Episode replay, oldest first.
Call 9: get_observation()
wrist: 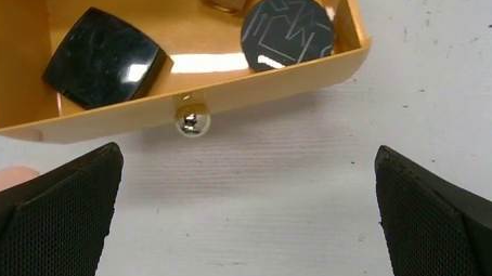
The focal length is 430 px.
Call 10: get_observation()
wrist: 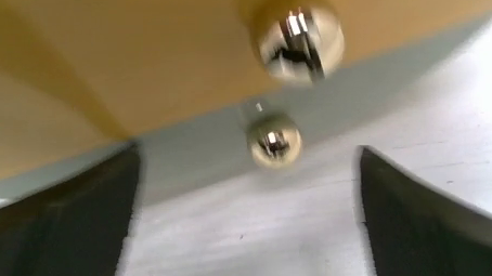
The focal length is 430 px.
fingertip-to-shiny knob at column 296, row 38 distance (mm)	61
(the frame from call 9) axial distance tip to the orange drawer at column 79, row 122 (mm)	68
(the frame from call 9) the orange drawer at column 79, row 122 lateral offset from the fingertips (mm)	left by 103
